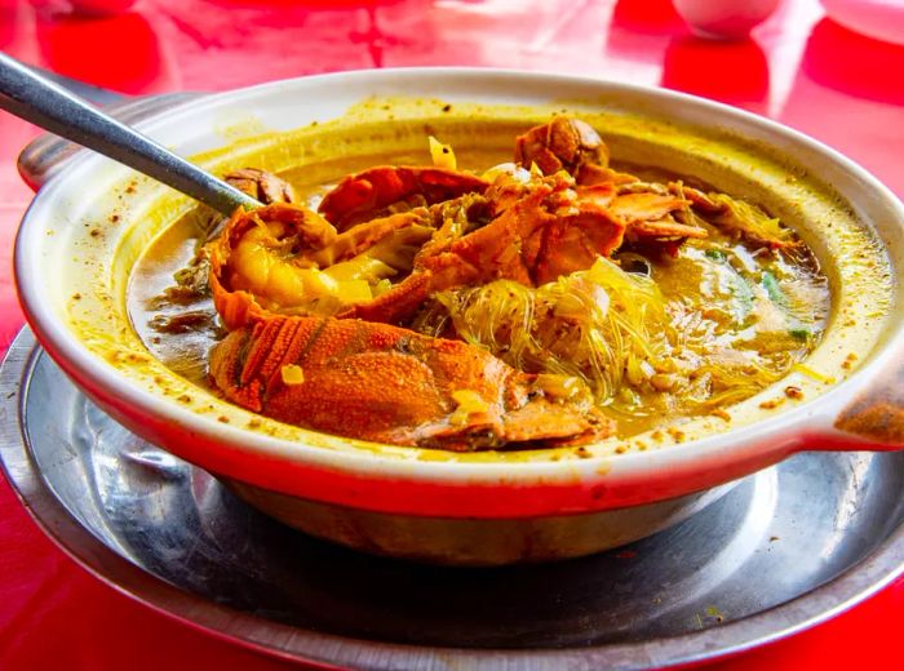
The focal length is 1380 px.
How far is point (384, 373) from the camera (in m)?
0.326
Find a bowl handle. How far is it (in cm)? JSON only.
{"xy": [63, 150], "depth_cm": 40.8}
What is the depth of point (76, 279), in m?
0.363
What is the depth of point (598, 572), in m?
0.340
